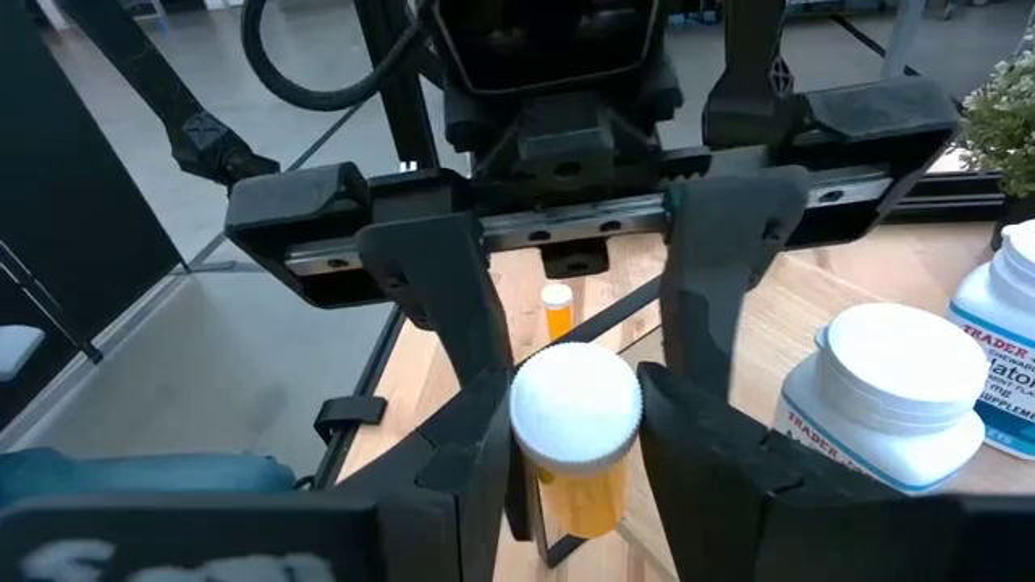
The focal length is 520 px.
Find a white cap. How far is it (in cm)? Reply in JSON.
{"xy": [576, 396], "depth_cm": 9.9}
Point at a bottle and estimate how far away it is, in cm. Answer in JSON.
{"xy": [878, 395], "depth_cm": 14.1}
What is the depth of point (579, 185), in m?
0.14
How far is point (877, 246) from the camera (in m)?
0.53
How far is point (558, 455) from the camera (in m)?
0.09
